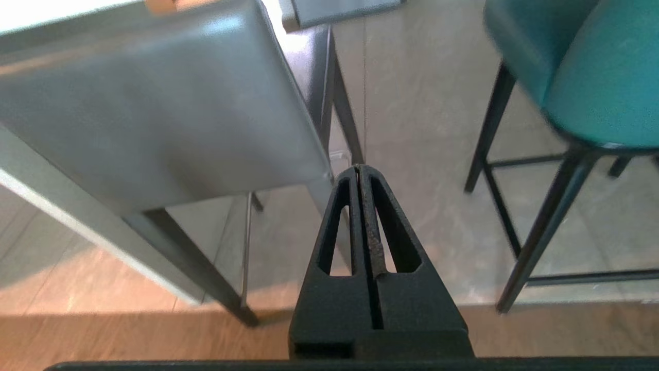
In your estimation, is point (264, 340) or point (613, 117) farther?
point (264, 340)

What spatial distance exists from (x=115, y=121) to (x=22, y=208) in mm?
1539

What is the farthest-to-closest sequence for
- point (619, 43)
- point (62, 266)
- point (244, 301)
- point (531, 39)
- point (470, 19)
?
point (470, 19), point (62, 266), point (244, 301), point (531, 39), point (619, 43)

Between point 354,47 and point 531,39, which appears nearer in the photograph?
point 531,39

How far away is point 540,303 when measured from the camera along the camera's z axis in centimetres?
79.3

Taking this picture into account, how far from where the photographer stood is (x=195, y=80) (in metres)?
0.363

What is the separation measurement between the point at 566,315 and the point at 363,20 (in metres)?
1.740

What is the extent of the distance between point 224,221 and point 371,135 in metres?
0.637

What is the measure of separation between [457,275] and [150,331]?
0.909m

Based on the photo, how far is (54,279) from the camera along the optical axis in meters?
1.226

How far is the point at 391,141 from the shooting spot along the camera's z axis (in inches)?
49.39

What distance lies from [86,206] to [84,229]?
4.8 centimetres

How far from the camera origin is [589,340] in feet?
2.380

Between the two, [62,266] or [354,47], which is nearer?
[62,266]

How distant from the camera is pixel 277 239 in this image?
1.094 m

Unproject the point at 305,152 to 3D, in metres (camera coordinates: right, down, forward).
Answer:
(-0.036, -0.046, 0.450)

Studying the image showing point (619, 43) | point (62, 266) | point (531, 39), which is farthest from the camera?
point (62, 266)

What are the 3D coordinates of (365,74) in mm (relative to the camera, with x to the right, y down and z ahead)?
(157, -529, 1575)

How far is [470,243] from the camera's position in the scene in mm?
929

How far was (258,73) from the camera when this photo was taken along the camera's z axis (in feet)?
1.178

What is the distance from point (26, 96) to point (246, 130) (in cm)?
24.6

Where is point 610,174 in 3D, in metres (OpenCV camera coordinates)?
(0.790, -0.036, 0.944)

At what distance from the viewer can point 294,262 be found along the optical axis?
3.364 ft
